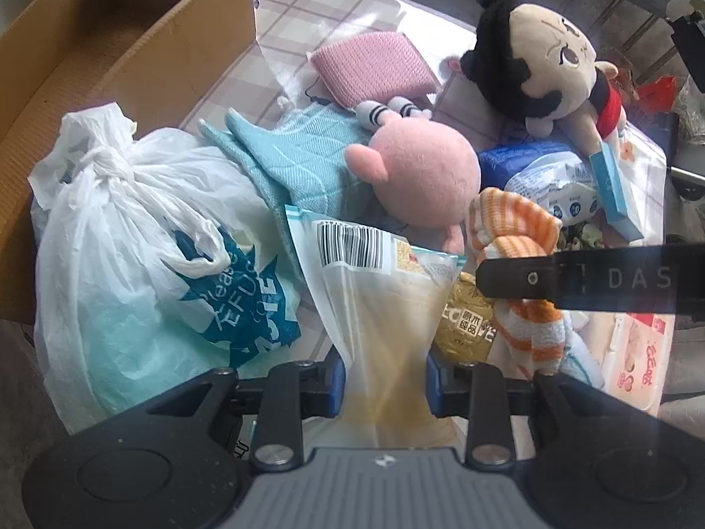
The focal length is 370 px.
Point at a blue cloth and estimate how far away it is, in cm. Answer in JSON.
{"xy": [294, 161], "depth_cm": 22.8}
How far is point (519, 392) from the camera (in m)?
0.09
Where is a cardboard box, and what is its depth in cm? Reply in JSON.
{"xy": [102, 36], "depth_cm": 32.5}
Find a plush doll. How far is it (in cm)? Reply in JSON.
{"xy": [420, 166], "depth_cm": 25.4}
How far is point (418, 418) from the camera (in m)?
0.13
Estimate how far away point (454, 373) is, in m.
0.11
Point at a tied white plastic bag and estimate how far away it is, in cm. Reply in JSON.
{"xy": [162, 282], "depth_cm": 14.6}
